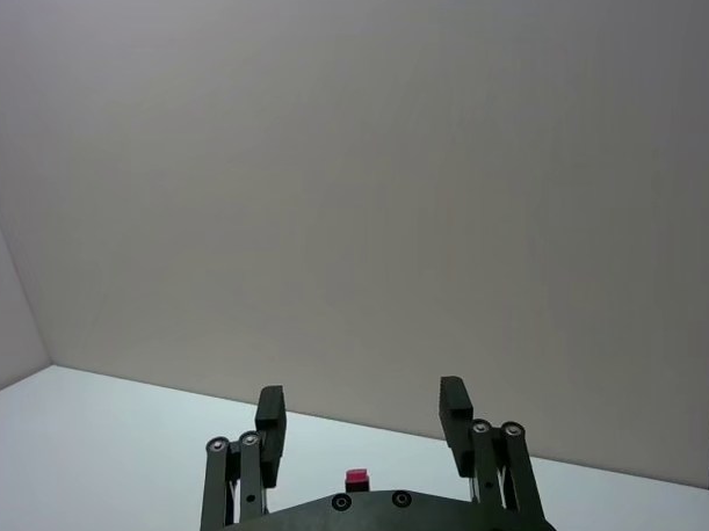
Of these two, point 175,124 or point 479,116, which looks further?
point 175,124

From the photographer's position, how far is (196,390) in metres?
0.669

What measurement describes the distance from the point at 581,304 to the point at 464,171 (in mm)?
152

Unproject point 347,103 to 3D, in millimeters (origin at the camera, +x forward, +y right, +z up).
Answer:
(419, -6, 149)

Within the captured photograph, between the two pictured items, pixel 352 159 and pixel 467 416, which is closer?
pixel 467 416

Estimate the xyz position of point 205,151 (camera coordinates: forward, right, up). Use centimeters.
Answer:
(50.5, -16.5, 12.7)

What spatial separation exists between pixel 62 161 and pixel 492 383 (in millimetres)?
616

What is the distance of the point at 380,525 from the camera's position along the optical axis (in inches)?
3.65

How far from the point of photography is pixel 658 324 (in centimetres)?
36.9

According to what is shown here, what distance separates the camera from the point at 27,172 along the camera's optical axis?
0.657 metres

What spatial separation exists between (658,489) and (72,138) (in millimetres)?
752

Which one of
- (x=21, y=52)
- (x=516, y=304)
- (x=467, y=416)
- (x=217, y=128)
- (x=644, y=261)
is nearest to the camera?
(x=467, y=416)

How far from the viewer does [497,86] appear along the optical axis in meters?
0.360

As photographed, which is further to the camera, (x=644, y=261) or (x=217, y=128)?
(x=217, y=128)

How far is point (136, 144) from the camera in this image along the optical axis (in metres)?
0.543

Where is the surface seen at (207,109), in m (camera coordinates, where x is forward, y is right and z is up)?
(0.484, -0.157, 0.167)

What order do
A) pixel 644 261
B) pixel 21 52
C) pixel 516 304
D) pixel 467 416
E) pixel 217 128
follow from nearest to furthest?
pixel 467 416 → pixel 644 261 → pixel 516 304 → pixel 217 128 → pixel 21 52

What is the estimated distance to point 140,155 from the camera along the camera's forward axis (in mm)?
548

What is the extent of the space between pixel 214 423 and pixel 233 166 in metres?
0.313

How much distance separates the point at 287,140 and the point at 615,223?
0.305m

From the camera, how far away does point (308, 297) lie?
519 mm

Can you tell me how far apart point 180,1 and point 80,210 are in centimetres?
33.7

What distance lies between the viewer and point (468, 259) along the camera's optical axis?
0.421 metres
